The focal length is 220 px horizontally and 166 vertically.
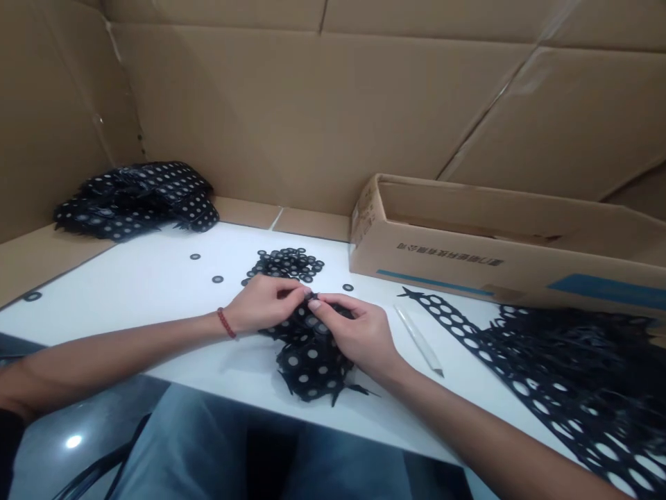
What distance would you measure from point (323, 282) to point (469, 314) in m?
0.242

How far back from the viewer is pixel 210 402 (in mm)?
337

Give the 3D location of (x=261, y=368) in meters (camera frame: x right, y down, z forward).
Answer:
(-0.083, 0.186, 0.246)

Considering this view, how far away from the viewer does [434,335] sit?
373mm

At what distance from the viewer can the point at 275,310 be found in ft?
0.749

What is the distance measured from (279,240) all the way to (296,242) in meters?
0.037

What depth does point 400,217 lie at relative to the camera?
0.657m

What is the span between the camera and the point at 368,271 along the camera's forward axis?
1.474 feet

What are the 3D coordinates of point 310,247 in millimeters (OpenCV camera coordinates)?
(-52, -9, 497)

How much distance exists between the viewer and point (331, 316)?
252mm

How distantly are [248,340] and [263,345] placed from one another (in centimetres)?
2.1

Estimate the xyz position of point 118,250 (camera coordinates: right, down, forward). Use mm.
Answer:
(-402, 1, 324)

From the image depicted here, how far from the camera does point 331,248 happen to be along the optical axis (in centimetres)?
51.2

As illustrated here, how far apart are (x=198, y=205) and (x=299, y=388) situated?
1.480ft

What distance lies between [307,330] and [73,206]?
0.496 m

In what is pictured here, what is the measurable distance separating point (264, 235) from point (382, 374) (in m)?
0.386

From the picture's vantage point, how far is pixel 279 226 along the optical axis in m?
0.543

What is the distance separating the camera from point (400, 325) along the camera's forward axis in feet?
1.216
